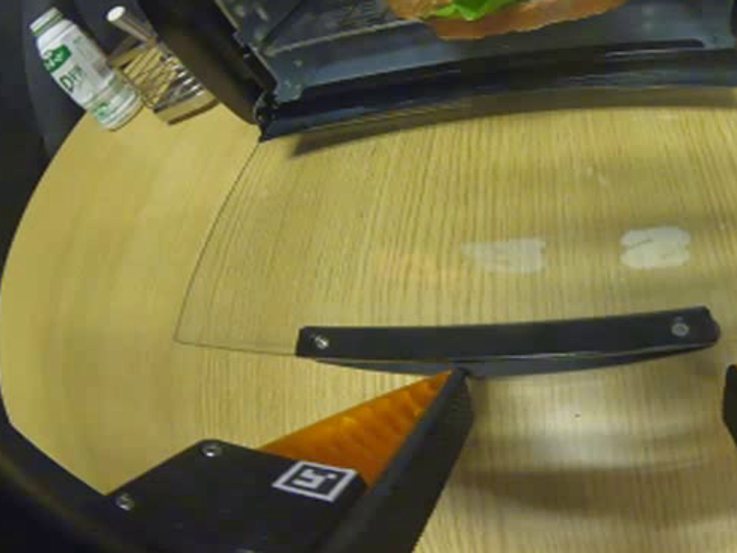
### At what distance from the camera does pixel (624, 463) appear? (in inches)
about 6.1 inches

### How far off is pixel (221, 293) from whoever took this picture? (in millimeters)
about 278 millimeters

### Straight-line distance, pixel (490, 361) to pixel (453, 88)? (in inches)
about 6.3 inches

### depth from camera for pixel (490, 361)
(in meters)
about 0.189 meters

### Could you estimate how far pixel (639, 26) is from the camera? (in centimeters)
about 19.4 centimeters

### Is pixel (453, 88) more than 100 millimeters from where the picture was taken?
yes

